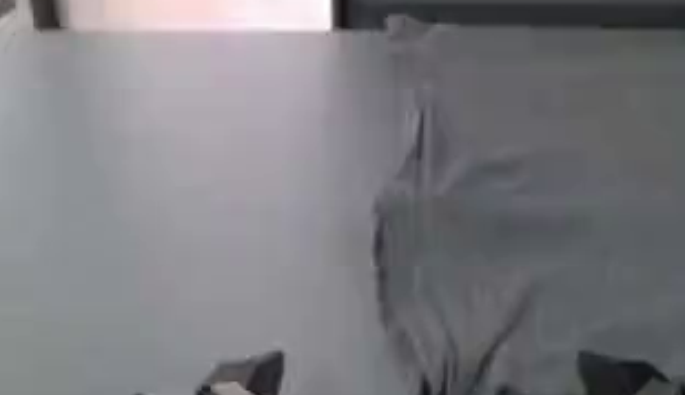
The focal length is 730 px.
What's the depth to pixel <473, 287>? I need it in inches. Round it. About 12 inches
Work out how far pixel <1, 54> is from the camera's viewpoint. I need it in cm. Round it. About 57 centimetres
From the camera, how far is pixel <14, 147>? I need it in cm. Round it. About 43 centimetres
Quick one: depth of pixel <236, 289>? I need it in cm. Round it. About 31 centimetres
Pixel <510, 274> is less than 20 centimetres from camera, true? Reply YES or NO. NO
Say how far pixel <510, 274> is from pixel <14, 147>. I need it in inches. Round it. About 11 inches
